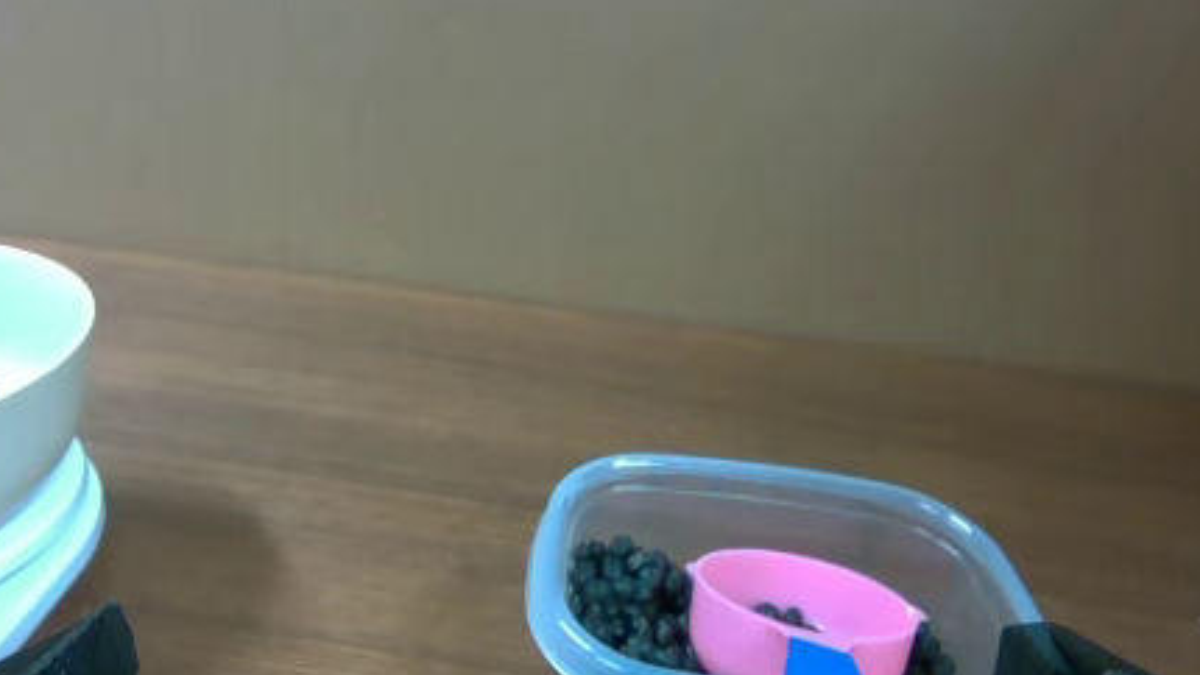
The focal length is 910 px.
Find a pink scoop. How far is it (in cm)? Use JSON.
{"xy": [838, 598], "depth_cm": 32.6}
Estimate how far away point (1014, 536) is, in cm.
45.0
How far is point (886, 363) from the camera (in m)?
0.616
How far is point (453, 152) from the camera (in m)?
0.599
